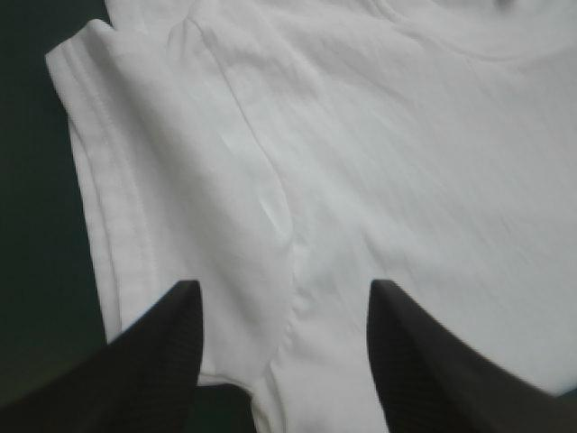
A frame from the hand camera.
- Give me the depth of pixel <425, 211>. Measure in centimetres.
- About 24.1 centimetres.
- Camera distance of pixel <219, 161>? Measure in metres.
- About 0.228 metres.
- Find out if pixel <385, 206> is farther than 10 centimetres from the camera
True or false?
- True.
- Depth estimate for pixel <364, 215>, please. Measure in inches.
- About 9.3 inches.
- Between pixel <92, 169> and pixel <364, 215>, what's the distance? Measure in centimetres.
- About 14.4 centimetres.
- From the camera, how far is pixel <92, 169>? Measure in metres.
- About 0.232 metres.
